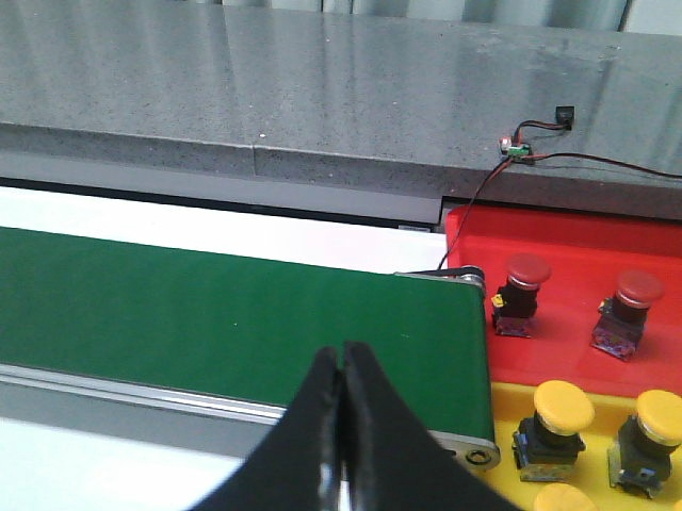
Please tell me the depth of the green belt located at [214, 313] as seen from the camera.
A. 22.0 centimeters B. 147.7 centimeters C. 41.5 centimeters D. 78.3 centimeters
C
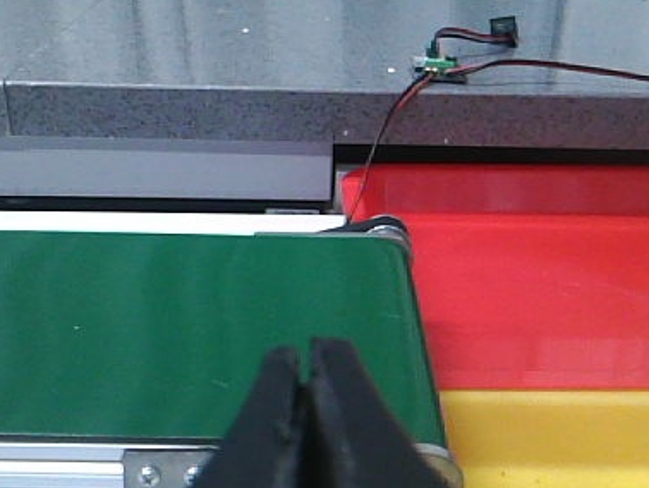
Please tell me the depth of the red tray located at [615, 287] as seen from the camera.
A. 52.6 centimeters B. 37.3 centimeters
A
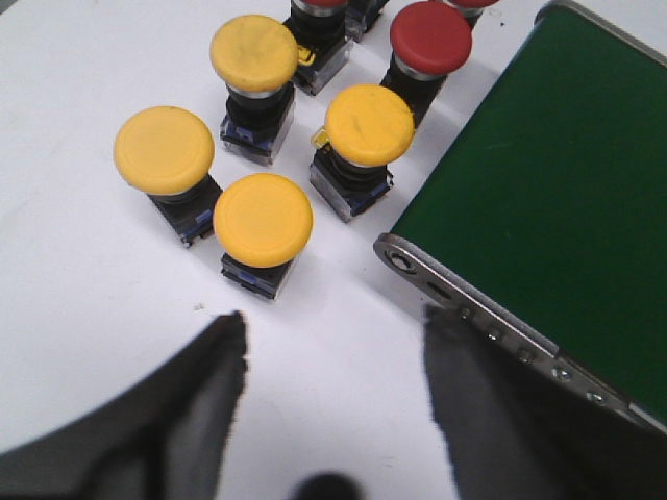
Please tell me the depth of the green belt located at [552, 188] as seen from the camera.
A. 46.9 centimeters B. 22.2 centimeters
B
